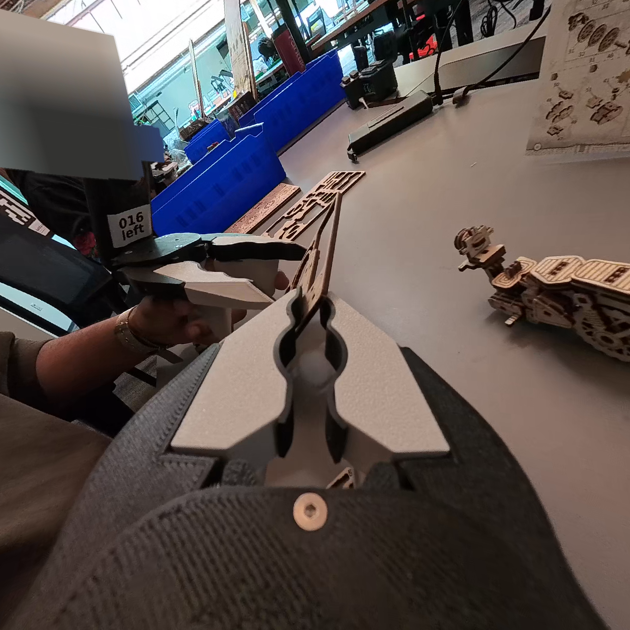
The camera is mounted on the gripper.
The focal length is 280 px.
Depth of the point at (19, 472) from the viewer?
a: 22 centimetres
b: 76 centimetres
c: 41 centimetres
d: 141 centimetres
a: 22 centimetres
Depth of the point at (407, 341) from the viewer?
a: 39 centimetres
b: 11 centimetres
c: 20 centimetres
c: 20 centimetres
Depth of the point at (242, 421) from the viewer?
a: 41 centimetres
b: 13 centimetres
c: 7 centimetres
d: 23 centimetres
c: 7 centimetres
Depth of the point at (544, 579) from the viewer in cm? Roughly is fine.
5 centimetres
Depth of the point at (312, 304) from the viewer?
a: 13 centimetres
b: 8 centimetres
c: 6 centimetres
a: 13 centimetres
